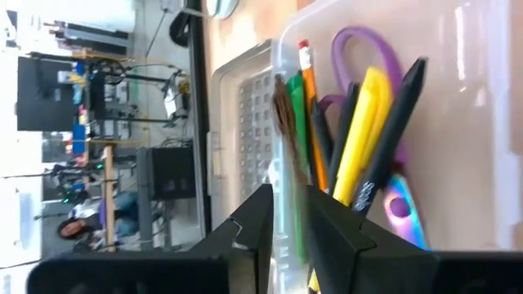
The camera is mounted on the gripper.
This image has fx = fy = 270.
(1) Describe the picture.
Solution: A dark gripper is over a clear plastic bin holding pens, markers, a pencil and something with purple loops, with a cluttered room in the background.
(2) Camera view: the translucent rounded supply box at <482, 122> left or right of the gripper?
Solution: Right
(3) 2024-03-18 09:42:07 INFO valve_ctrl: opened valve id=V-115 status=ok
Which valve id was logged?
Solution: The logged valve id is V-115.
(4) Along the direction of approach, how far does the translucent rounded supply box at <482, 122> lie ahead of the tips in metres? No need to be exact.
Solution: Around 0.03 m
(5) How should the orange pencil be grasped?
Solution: Gently, around the middle of its shaft.
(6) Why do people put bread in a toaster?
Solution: They do it to make the bread warm, brown and crisp.
